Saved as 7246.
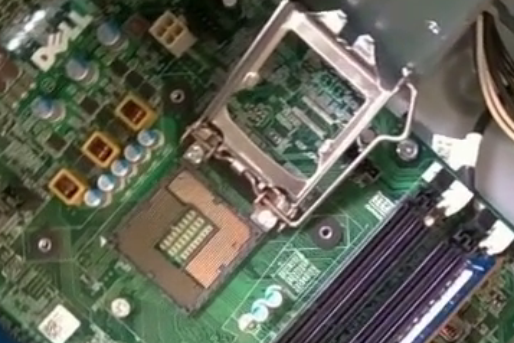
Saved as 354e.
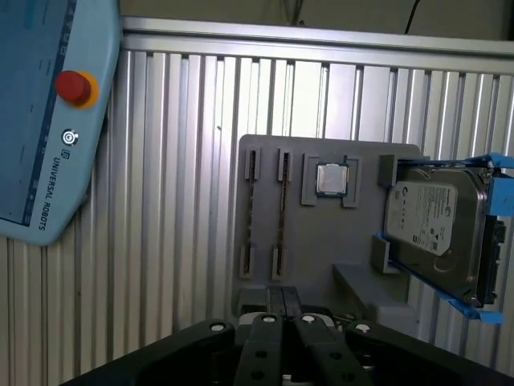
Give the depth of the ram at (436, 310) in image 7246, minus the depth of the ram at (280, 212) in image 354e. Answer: -0.173 m.
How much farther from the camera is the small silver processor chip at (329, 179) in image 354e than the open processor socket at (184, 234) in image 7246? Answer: 0.138 m.
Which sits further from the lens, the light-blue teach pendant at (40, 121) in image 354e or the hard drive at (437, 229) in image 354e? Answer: The light-blue teach pendant.
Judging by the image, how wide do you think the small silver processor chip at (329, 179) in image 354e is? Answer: About 0.033 m.
